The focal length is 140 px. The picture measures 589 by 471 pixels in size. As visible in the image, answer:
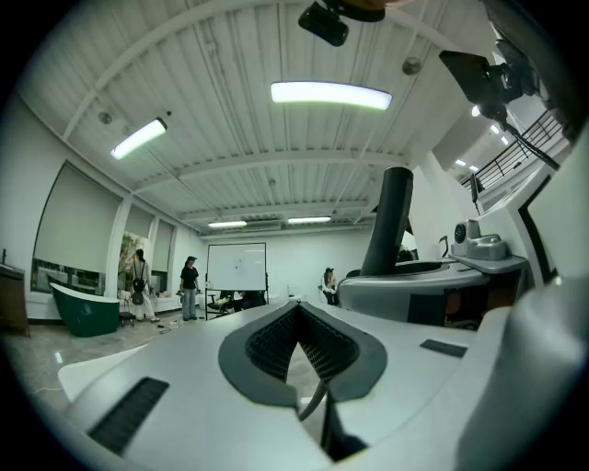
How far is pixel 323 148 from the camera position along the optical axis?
2.30m

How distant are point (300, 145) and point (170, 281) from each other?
185.79 inches

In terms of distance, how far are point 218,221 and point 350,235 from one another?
15.002 ft

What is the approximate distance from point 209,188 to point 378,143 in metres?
3.85

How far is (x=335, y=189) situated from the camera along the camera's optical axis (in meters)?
3.56

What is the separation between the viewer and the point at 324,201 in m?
4.14

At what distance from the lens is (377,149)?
7.323 ft

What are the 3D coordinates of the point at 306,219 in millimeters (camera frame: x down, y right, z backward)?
(-464, 312, -4391)

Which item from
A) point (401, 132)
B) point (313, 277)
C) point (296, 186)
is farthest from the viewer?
point (313, 277)

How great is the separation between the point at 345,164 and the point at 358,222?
2.65 m

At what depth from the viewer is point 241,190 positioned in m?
3.37

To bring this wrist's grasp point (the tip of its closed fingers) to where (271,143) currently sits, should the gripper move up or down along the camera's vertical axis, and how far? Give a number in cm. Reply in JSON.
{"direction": "up", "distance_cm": 161.0}

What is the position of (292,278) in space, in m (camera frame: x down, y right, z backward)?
(1.434, -0.159, -4.345)

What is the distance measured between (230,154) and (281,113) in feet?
3.95

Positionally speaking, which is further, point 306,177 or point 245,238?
point 245,238

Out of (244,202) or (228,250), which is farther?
(244,202)

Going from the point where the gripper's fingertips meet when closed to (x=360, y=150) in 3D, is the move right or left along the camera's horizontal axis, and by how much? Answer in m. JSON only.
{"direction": "right", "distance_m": 1.206}

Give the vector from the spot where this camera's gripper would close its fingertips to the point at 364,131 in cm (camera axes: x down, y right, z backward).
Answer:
(-176.4, 111.5, -174.9)

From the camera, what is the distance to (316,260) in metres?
4.50

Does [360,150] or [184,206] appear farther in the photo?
[184,206]

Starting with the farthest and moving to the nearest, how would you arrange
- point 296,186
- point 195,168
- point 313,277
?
point 313,277 > point 296,186 > point 195,168

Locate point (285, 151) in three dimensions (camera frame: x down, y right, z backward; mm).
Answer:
(-1537, -212, -2351)

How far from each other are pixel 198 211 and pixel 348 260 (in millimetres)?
5284

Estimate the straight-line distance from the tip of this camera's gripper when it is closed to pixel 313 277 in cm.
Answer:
451.9

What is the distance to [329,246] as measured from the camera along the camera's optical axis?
460.8cm

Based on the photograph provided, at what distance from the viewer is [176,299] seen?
2.79 m

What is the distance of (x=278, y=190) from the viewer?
3520 mm
